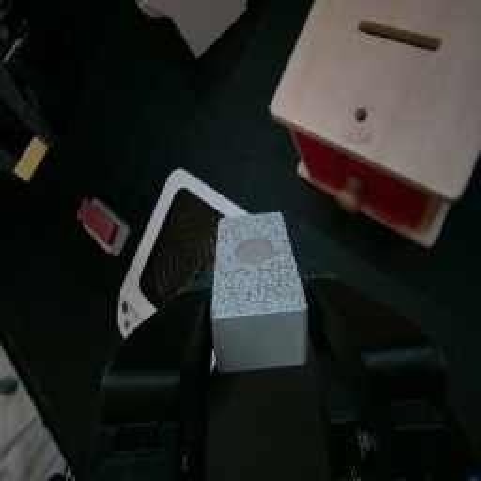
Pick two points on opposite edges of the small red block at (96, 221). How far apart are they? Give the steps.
Actual size ≈ 2.8 cm
Opposite edges: (91, 227), (104, 214)
Size in the image = √((104 - 91)² + (227 - 214)²) = 18 px
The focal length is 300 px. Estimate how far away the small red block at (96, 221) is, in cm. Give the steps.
Depth = focal length · actual size / size in the image = 300 · 2.8 / 18 = 46.7 cm
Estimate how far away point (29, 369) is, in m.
0.49
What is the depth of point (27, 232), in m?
0.57
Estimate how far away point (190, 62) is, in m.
0.46
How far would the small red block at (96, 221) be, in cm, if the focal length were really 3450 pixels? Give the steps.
Depth = focal length · actual size / size in the image = 3450 · 2.8 / 18 = 536.7 cm
